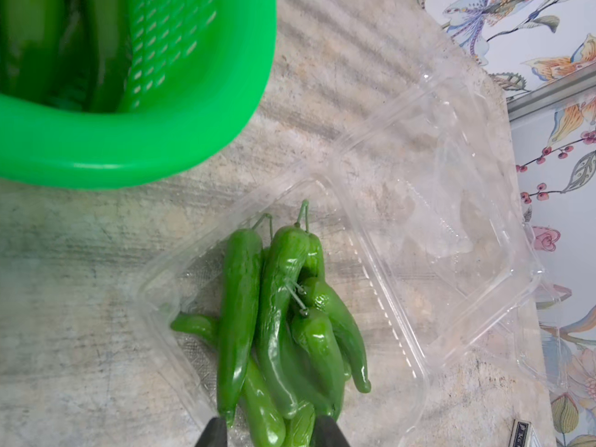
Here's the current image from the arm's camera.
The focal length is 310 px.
<question>Which horizontal direction in the frame leads the pepper near column 321, row 298 to the container near column 430, row 262?</question>
<answer>right</answer>
<question>Depth relative to the camera, the container near column 430, row 262 vs the pepper near column 321, row 298: closer or farther?</question>
<answer>farther</answer>
